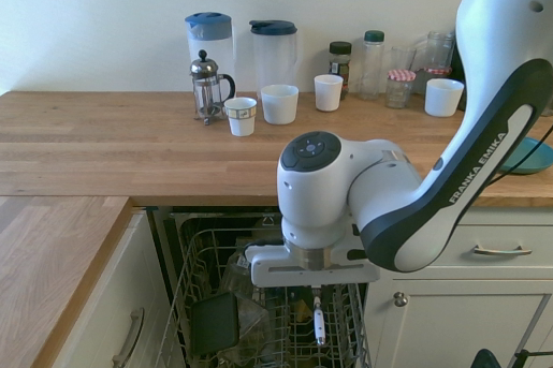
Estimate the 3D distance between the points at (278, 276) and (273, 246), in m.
0.057
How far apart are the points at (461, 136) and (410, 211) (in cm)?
8.9
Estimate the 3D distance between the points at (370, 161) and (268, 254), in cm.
20.3
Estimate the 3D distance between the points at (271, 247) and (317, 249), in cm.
8.8
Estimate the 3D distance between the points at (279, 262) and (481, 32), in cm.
37.5
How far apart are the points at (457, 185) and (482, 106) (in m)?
0.077
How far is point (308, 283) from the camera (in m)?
0.669
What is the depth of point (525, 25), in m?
0.380
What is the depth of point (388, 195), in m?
0.484
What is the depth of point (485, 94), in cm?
40.1
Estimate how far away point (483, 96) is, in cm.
40.2
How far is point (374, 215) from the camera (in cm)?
48.4
